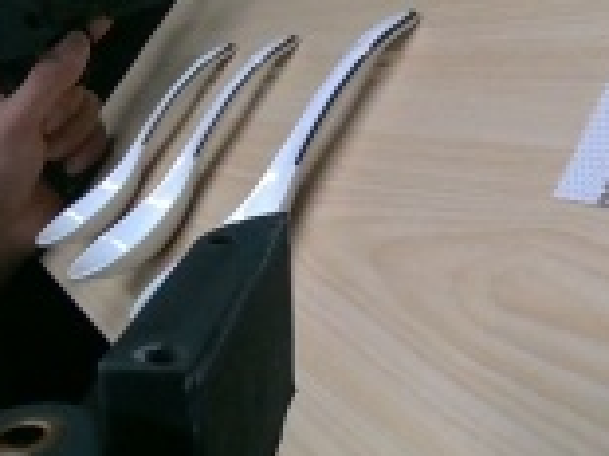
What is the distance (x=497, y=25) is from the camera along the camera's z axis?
24.2 centimetres

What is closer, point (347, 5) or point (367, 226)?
point (367, 226)

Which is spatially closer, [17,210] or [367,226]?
[367,226]

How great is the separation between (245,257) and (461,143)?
140 millimetres

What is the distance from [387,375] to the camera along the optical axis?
19.5 cm

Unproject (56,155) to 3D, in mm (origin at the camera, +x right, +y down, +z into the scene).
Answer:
(-138, -42, 508)

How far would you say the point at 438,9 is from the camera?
0.915 ft

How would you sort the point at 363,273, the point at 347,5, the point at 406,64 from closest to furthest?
the point at 363,273 → the point at 406,64 → the point at 347,5

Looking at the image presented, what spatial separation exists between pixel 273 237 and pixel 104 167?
44.1 cm

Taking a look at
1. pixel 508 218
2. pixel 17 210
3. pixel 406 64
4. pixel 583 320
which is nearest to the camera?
pixel 583 320

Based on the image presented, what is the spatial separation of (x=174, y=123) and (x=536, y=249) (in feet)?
0.990

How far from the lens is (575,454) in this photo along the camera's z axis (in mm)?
141

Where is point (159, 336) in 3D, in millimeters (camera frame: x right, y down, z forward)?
(-12, 9, 77)

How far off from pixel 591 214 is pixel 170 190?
221 mm

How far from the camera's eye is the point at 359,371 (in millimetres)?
204

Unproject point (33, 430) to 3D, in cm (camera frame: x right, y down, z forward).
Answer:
(-2.1, 1.6, 7.1)

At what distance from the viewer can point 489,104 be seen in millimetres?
222

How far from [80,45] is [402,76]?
0.248m

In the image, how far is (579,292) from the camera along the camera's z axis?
16.0 centimetres

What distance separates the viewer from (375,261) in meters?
0.225

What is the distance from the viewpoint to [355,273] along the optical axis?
229mm

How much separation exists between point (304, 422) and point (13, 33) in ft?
1.062

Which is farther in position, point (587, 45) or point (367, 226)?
point (367, 226)
